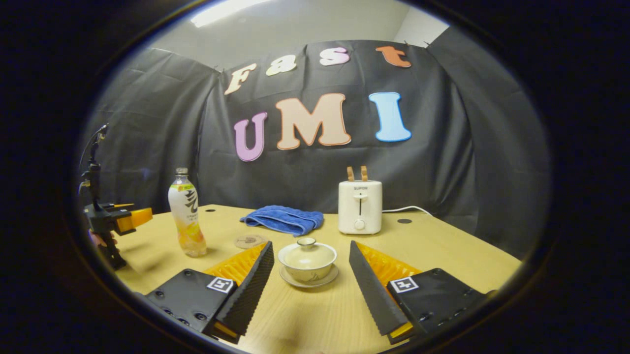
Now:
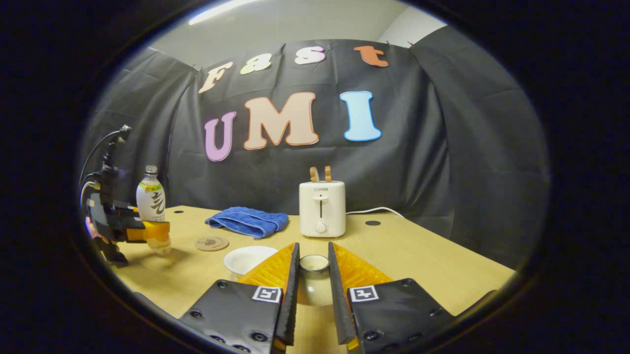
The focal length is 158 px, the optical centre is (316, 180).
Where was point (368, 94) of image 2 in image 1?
[396, 95]
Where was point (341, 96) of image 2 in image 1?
[370, 97]
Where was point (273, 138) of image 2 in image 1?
[306, 139]
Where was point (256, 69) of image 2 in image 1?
[282, 70]
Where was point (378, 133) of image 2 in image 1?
[408, 134]
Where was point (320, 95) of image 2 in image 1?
[349, 96]
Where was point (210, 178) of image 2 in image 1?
[242, 178]
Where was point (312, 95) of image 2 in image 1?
[342, 96]
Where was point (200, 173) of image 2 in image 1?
[231, 172]
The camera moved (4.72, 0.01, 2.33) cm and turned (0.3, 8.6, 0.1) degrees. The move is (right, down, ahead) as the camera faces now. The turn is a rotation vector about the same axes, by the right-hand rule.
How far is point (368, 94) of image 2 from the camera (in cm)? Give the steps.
Same point in image 1: (396, 95)
Lens distortion: too large to triangulate
Depth by eye ≈ 66.6 cm
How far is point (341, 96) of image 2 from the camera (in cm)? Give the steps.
Same point in image 1: (370, 97)
Lens distortion: too large to triangulate
Depth by eye ≈ 68.9 cm
